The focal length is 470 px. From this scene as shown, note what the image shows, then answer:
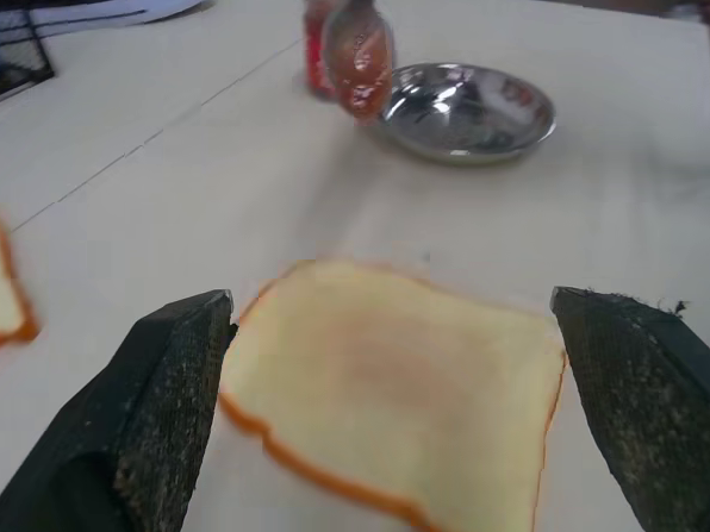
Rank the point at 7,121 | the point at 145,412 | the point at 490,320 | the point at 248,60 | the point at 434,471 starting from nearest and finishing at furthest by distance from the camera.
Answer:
the point at 145,412
the point at 434,471
the point at 490,320
the point at 7,121
the point at 248,60

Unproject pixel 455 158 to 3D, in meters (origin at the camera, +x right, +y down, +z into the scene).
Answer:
(0.067, -0.072, 0.315)

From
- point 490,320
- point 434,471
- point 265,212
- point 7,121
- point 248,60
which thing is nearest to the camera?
point 434,471

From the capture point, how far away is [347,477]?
0.165 m

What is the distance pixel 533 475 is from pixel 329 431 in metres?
0.075

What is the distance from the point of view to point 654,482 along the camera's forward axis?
0.228 ft

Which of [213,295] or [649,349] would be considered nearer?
[649,349]

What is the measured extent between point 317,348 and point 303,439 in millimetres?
41

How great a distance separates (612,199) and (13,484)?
0.328 metres

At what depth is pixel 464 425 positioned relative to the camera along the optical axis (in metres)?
0.180

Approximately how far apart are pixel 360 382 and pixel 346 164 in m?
0.176

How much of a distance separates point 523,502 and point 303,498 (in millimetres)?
77

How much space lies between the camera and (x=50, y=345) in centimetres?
21.0

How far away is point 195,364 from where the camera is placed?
80 mm

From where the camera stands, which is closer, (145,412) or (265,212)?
(145,412)

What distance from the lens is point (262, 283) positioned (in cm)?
24.2

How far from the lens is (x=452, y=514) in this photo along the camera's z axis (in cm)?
15.7

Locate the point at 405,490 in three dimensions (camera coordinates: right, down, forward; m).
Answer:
(0.017, 0.078, 0.162)

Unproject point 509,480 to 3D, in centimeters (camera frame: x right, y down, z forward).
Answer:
(5.4, 7.6, 16.5)

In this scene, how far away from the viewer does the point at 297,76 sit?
0.421 m

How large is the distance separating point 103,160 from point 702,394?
34.8 centimetres

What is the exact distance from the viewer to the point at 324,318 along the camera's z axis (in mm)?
214
